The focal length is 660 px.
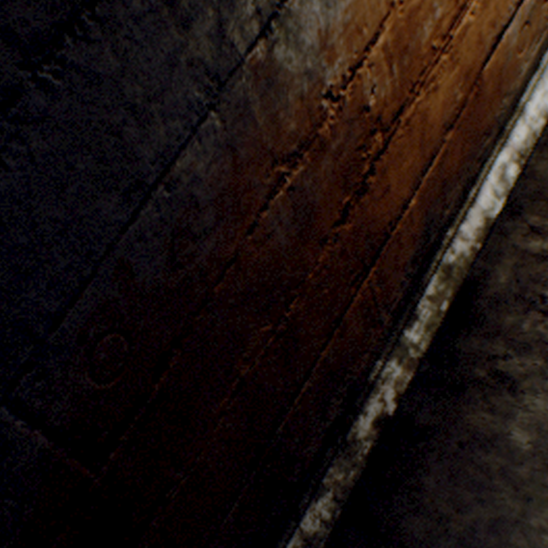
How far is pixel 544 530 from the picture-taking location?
2214 millimetres

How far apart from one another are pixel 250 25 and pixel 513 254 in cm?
181

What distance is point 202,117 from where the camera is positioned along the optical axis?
4.34 feet

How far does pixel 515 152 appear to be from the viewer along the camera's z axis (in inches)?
120

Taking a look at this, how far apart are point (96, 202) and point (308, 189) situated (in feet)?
2.42

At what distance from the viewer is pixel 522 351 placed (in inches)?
102

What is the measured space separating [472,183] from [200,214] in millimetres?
1748

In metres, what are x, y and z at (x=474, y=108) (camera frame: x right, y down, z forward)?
(0.70, -0.58, 2.63)

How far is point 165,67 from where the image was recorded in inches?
47.2

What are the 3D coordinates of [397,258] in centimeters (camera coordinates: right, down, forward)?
(40, -4, 241)

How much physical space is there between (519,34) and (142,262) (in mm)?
2133

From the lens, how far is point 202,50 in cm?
127

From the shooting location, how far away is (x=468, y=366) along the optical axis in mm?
2610

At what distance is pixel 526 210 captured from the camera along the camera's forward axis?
2.95 m

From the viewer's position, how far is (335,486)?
237 cm

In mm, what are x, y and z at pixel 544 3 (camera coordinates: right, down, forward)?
(1040, -1062, 2979)

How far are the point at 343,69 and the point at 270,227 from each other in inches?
17.3
